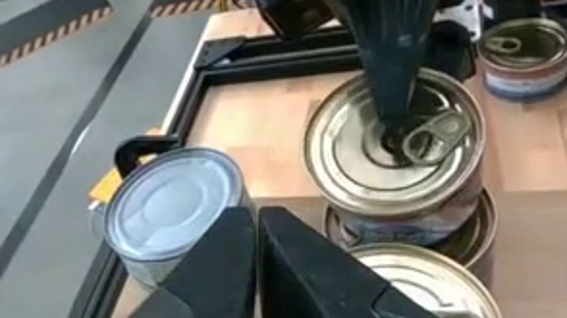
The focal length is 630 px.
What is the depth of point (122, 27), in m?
2.958
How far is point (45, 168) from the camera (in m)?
2.294
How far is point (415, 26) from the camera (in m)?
0.278
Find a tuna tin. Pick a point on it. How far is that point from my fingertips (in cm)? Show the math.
Where the fingertips would meet: pixel (256, 232), depth ≈ 11.0 cm
Tuna tin: pixel (405, 195), depth ≈ 27.0 cm
Ahead = object depth − fingertip depth = 27.0 − 11.0 = 16.0 cm
Right of the fingertips ≈ 8.0 cm
Down from the fingertips ≈ 1.2 cm
Distance = √(ahead² + right² + down²) = √(16.0² + 8.0² + 1.2²) = 17.9 cm
